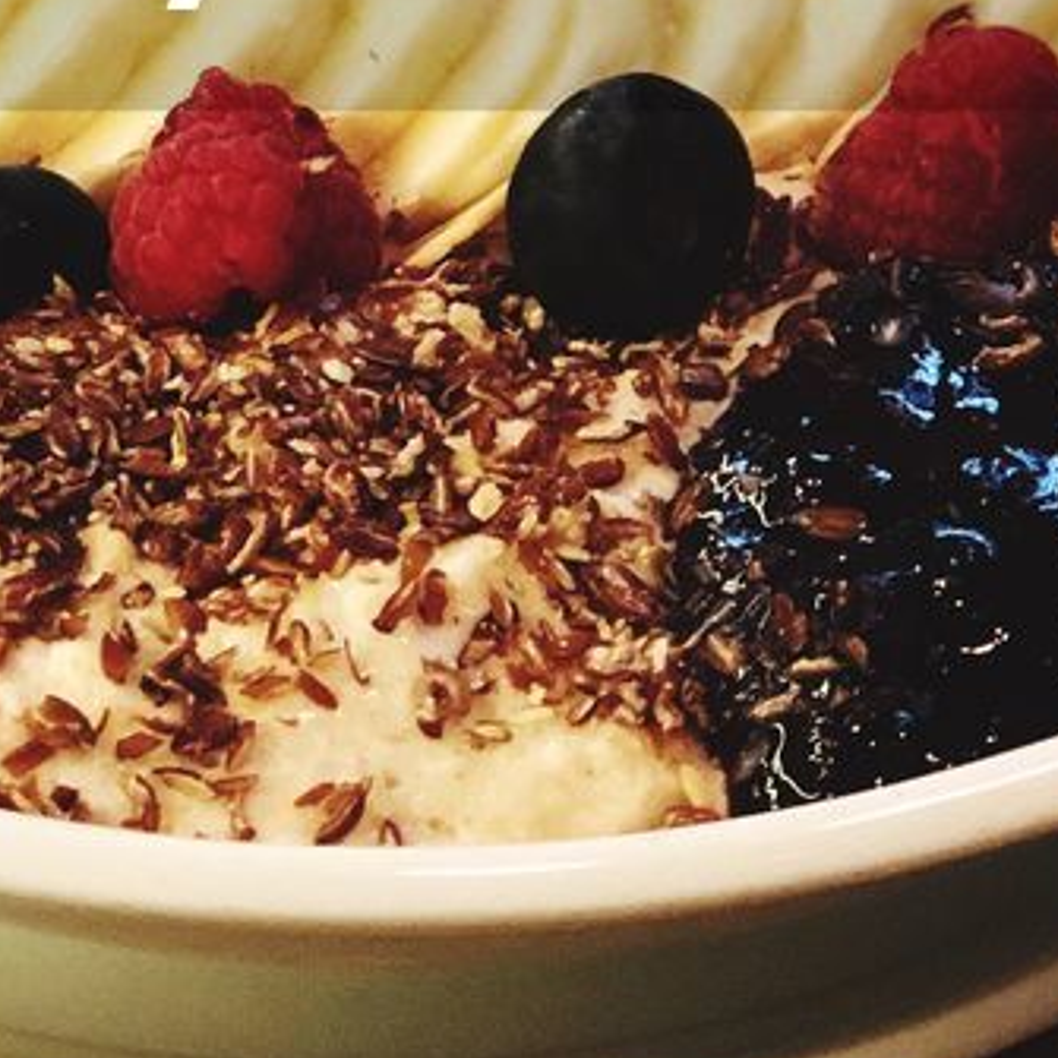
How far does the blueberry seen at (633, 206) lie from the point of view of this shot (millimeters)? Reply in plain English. About 360 millimeters from the camera.
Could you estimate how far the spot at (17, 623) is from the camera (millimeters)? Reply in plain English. Roughly 334 millimeters.
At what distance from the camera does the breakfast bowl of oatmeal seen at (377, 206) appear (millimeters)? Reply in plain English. Its depth is about 376 millimeters.
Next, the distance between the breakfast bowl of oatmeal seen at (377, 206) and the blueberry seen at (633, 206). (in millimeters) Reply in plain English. I'd say 23 millimeters.
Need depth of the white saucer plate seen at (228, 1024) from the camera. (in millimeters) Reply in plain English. Looks like 328 millimeters.
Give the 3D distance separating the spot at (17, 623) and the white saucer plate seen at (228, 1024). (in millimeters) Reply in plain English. Best guess: 27 millimeters.
